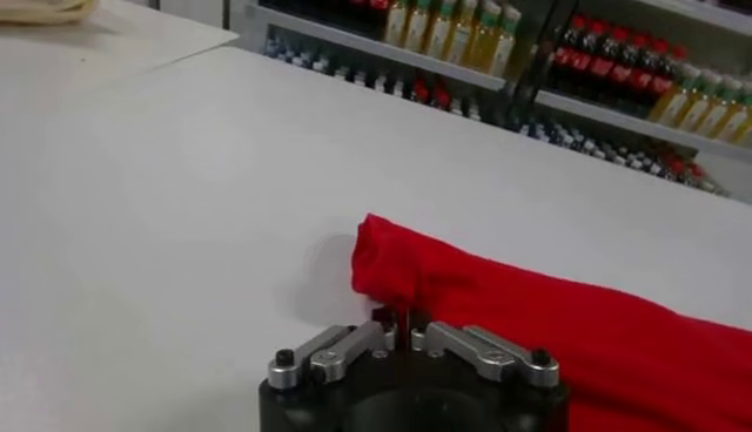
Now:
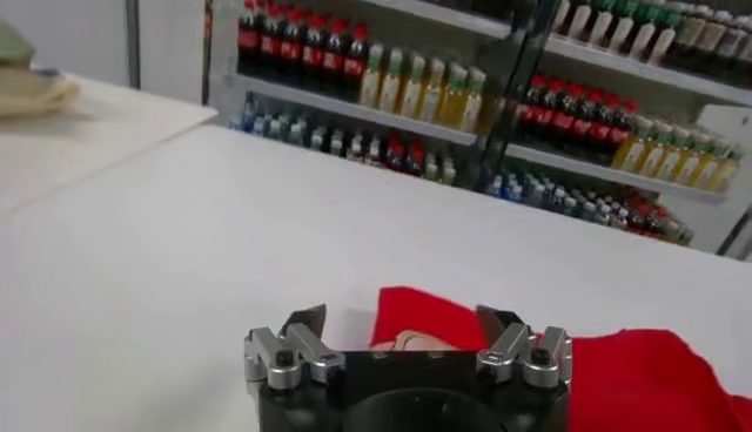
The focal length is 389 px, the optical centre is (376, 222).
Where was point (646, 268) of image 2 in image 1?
[676, 213]
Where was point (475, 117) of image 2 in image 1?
[506, 61]
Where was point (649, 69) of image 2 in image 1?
[706, 10]
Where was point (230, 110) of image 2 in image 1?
[252, 45]
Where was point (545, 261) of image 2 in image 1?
[570, 198]
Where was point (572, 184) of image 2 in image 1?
[603, 138]
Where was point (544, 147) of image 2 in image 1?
[577, 95]
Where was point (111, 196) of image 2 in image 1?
[130, 105]
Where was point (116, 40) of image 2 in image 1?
out of view
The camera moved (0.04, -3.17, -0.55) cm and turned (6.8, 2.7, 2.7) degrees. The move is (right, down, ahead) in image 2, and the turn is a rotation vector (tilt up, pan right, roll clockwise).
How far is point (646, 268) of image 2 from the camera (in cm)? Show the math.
Match in image 1: (676, 213)
Lens distortion: small
With the camera's turn undone = (676, 213) rotated by (-6.8, -2.7, -2.7) degrees = (649, 245)
Disparity in y = 245 - 268 = -23 px
Pixels from centre = 245 - 222 = 23 px
Depth = (focal length * move down - pixels from centre * move ahead) / disparity = (389 * (-3.17) - 23 * (-0.55)) / (-23) = (-1233.13 - (-12.65)) / (-23) = -1220.48 / (-23) = 53.1 cm
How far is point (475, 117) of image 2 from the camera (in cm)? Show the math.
Match in image 1: (506, 61)
Lens distortion: small
With the camera's turn undone = (506, 61) rotated by (-6.8, -2.7, -2.7) degrees = (475, 109)
Disparity in y = 109 - 117 = -8 px, too small to triangulate
Depth by eye ≈ 134.2 cm
